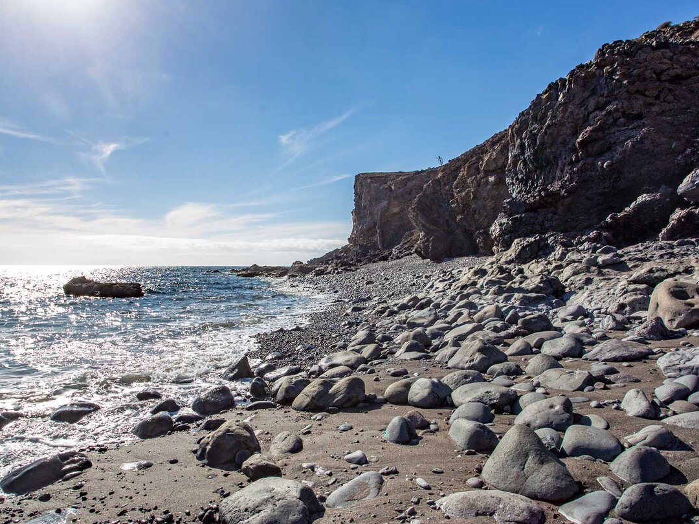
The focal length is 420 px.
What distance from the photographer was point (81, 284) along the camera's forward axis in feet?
110

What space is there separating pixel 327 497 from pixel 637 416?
2872 millimetres

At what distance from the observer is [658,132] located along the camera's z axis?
15928 millimetres

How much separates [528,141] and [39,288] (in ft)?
151

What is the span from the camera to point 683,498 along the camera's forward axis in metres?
2.50

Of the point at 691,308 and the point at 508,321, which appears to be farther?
the point at 508,321

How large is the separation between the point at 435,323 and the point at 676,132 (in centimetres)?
1213

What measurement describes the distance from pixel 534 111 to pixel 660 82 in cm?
581

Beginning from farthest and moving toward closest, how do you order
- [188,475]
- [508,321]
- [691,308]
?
[508,321], [691,308], [188,475]

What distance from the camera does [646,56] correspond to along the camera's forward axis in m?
17.1

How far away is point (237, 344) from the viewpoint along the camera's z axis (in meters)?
11.4

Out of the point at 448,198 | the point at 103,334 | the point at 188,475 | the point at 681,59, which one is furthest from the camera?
the point at 448,198

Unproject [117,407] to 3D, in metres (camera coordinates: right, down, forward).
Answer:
(-3.50, 2.19, 5.98)

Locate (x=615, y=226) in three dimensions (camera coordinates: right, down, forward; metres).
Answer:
(9.15, -1.22, 15.43)

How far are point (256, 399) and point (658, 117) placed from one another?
1756cm

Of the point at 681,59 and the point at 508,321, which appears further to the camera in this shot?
the point at 681,59

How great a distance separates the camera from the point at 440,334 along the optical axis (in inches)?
354

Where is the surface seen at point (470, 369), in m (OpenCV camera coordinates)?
(1.74, 1.56, 6.28)

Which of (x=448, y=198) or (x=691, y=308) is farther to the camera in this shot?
(x=448, y=198)

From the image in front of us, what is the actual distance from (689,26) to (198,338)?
83.6 feet

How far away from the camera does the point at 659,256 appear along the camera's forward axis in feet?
40.0

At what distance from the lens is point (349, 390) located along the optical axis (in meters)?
5.34

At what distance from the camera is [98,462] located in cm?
415
